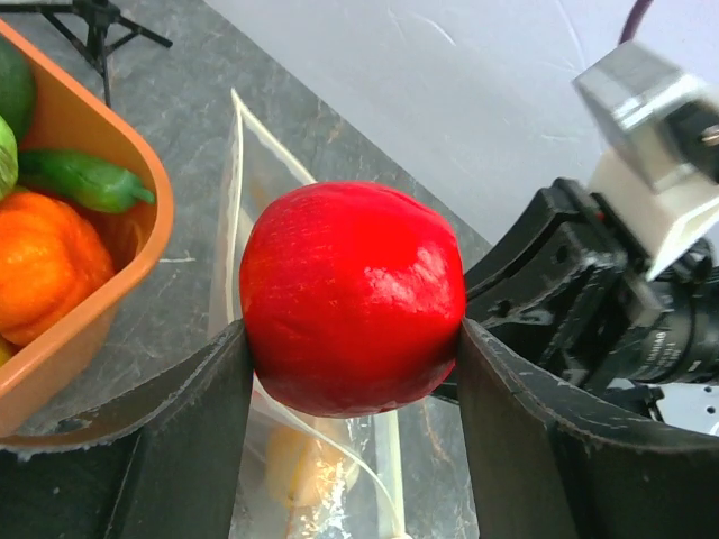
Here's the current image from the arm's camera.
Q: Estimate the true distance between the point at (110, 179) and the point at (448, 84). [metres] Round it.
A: 0.50
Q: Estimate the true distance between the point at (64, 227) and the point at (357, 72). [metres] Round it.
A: 0.53
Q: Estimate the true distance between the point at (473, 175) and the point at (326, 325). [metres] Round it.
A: 0.63
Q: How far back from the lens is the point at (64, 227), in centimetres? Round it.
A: 26
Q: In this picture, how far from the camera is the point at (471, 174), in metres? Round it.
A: 0.70
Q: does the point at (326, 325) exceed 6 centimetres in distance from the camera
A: yep
